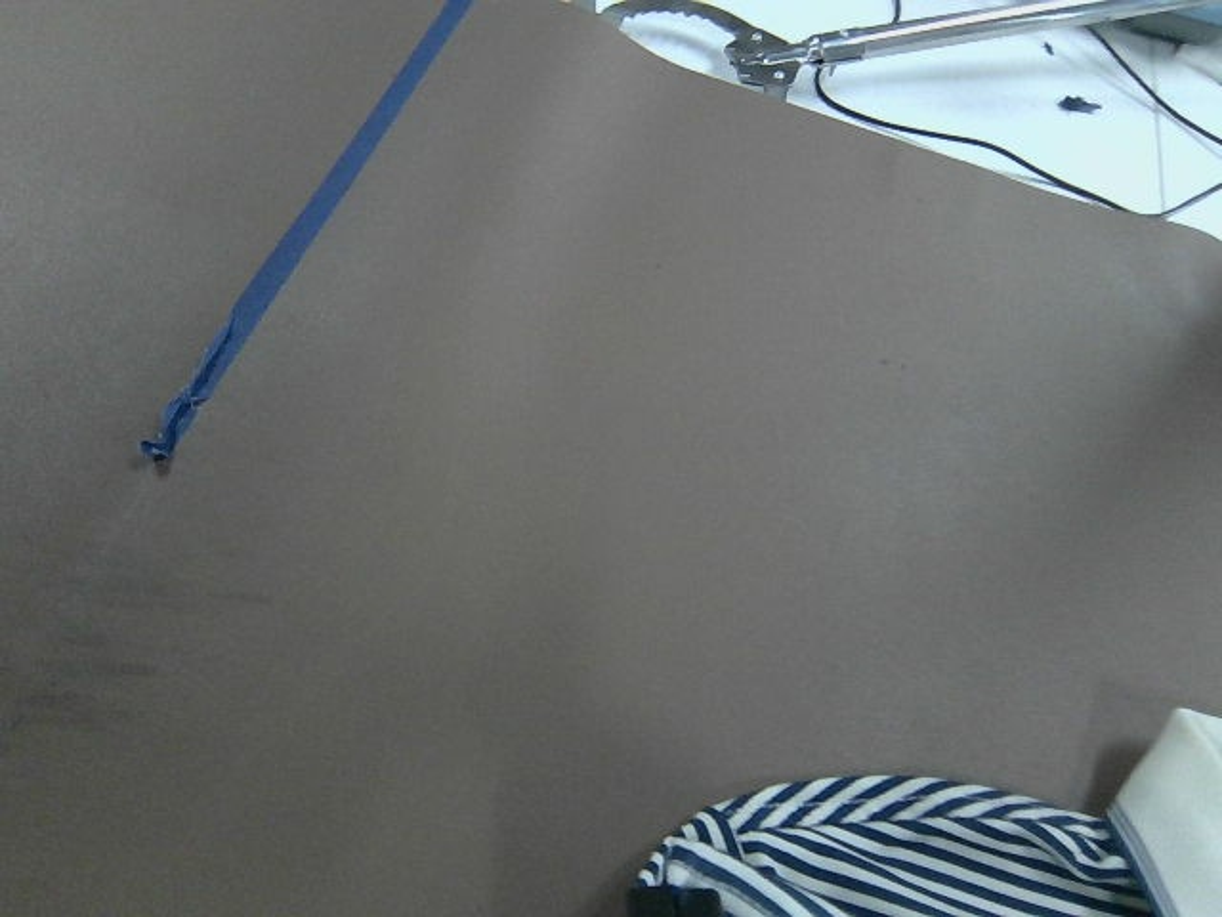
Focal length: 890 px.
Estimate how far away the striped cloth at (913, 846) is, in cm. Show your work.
Actual span ≈ 12.9 cm
Opposite edges: (661, 846), (1116, 846)
Span in the image = 1116 - 661 = 455 px
Distance from the camera = focal length × actual span / span in the image = 890 × 12.9 / 455 = 25.2 cm
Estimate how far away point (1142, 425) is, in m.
0.334
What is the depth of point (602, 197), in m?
0.346
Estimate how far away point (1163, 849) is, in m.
0.239
